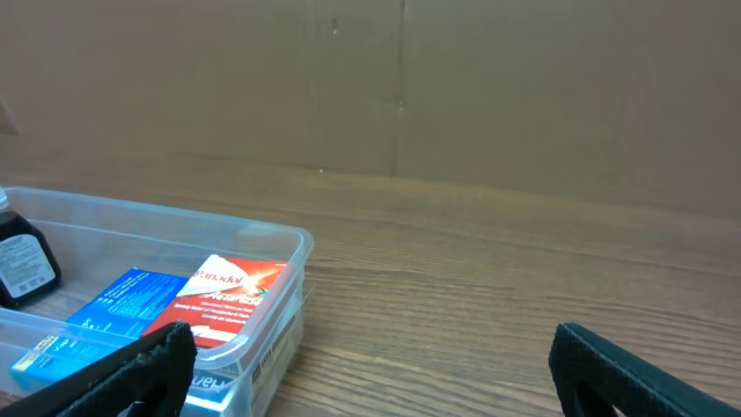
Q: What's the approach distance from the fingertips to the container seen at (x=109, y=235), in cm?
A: 23.0 cm
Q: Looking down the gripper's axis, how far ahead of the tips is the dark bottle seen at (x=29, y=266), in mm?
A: 218 mm
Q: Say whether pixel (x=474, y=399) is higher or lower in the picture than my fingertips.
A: Lower
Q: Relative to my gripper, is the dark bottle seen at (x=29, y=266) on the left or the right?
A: Left
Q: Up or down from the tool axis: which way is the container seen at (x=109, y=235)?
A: Down
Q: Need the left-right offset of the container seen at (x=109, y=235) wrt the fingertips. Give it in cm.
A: 24.1 cm to the left
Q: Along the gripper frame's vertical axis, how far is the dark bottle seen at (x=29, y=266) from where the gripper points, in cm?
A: 12.3 cm down
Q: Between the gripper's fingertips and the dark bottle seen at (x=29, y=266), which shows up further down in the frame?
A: The gripper's fingertips
